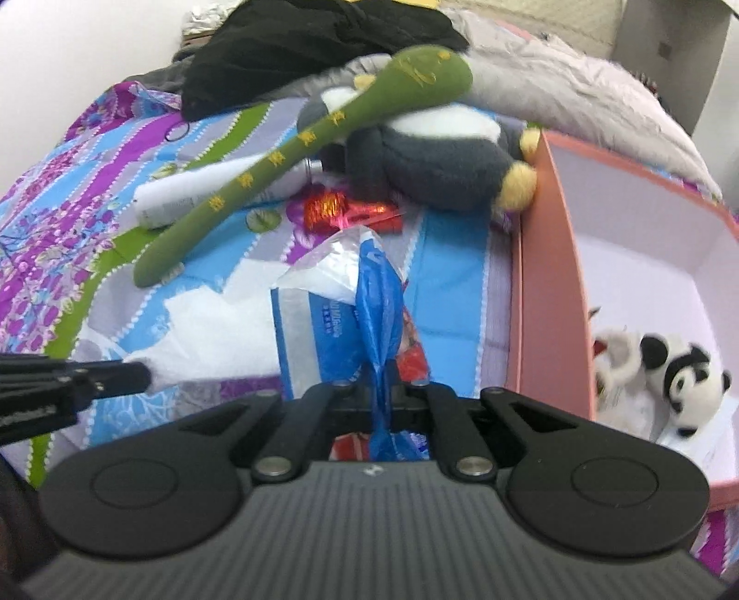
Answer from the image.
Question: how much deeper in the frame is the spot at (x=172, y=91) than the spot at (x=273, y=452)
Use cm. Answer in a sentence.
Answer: The spot at (x=172, y=91) sits deeper in the scene than the spot at (x=273, y=452), by 55.4 centimeters.

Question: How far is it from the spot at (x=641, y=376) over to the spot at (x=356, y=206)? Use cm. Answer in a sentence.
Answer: The 3D distance between the spot at (x=641, y=376) and the spot at (x=356, y=206) comes to 33.6 centimeters.

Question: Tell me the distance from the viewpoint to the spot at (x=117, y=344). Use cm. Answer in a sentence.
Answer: Along the camera's viewing axis, the spot at (x=117, y=344) is 24.0 centimeters out.

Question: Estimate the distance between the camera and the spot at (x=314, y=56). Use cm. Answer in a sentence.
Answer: The distance from the camera to the spot at (x=314, y=56) is 49.8 centimeters.

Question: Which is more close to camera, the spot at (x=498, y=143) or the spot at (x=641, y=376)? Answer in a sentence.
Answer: Comparing the spot at (x=498, y=143) with the spot at (x=641, y=376), the nearer to the camera is the spot at (x=641, y=376).

